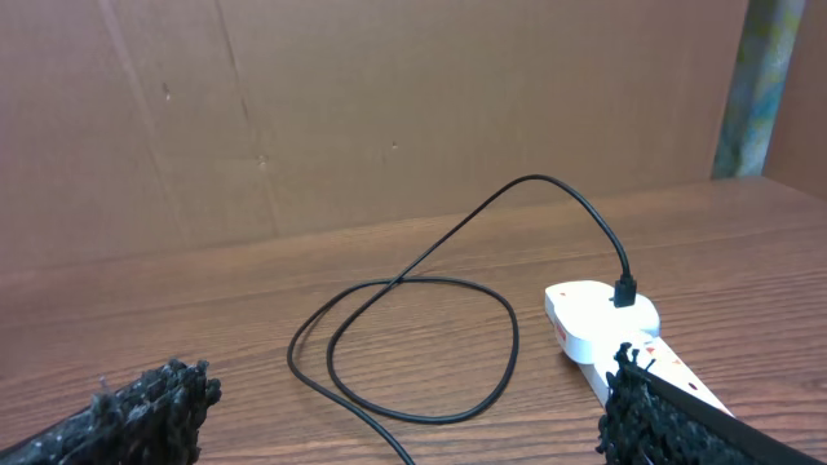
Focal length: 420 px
Along the gripper's pointing direction, would the black plug lie beyond a 4 in advance?
a. Yes
b. No
Answer:
a
How far should the hand move laterally to line up with the black plug?
a. 6.0 in right
b. 6.0 in left
Answer:
a
